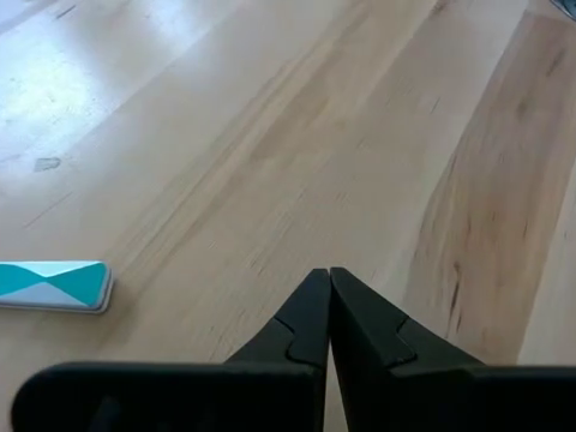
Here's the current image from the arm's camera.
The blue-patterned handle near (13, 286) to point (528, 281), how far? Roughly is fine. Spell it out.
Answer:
one hundred sixty-four millimetres
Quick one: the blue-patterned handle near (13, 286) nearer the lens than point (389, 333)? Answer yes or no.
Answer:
no
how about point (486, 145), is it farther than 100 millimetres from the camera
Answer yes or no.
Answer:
yes
